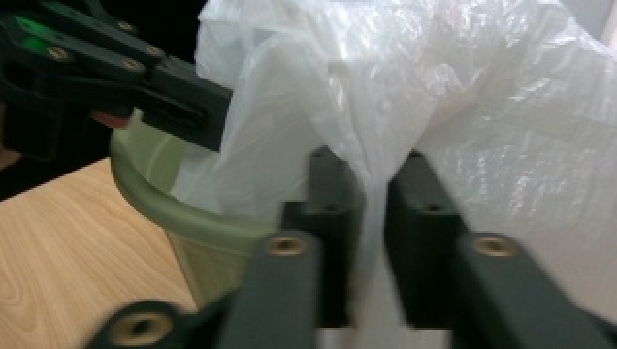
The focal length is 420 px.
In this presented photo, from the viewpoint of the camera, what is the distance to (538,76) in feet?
0.413

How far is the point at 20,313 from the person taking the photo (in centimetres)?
37.4

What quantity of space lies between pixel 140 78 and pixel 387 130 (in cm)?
10.6

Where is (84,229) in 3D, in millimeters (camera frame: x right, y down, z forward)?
(-239, 59, 460)

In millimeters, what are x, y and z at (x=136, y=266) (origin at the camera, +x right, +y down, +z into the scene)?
(-163, 87, 411)

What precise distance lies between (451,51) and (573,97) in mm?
47

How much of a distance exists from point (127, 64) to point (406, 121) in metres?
0.110

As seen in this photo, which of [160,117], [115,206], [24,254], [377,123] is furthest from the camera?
[115,206]

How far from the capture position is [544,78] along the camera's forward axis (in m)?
0.126

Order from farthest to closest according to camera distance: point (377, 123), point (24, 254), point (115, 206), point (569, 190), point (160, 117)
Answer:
point (115, 206) → point (24, 254) → point (160, 117) → point (569, 190) → point (377, 123)

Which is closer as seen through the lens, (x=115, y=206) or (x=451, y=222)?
(x=451, y=222)

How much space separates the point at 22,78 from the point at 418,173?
5.22 inches

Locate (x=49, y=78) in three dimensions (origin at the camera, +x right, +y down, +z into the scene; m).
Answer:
(-0.085, -0.032, 0.140)

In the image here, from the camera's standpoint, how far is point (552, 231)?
129mm

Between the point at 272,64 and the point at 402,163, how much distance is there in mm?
40

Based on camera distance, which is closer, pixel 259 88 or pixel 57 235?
pixel 259 88

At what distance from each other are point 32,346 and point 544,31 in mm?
408

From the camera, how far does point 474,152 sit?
0.422 feet

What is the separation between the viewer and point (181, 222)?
0.158 meters

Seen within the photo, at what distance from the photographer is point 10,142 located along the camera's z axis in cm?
15.8

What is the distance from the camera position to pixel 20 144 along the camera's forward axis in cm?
15.8

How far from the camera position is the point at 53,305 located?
379 millimetres

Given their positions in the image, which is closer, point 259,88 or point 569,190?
point 259,88
